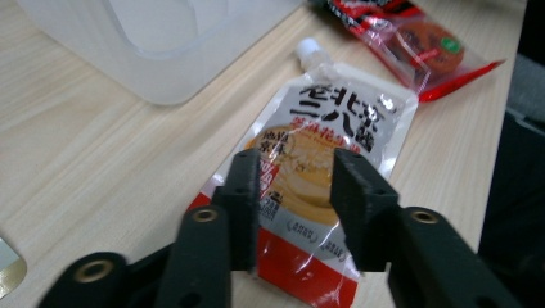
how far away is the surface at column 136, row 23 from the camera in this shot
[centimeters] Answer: Roughly 18.4 centimeters.
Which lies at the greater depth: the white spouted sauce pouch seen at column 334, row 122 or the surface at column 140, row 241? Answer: The white spouted sauce pouch seen at column 334, row 122 is further away.
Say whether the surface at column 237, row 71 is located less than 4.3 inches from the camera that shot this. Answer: No
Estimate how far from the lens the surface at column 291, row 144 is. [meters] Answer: Depth: 0.165 meters.
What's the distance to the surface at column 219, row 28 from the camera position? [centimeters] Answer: The surface at column 219, row 28 sits about 15.5 centimeters away.
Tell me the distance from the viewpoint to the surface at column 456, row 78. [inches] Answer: 8.9 inches, roughly.
